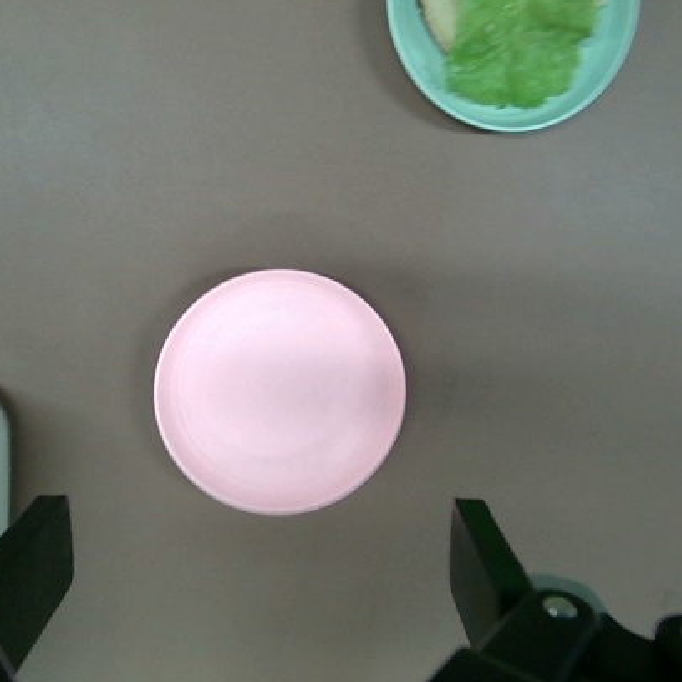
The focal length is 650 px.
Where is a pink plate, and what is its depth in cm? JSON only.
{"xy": [281, 391], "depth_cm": 53.7}
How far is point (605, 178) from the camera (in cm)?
54.9
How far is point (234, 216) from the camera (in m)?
0.521
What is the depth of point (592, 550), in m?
0.598
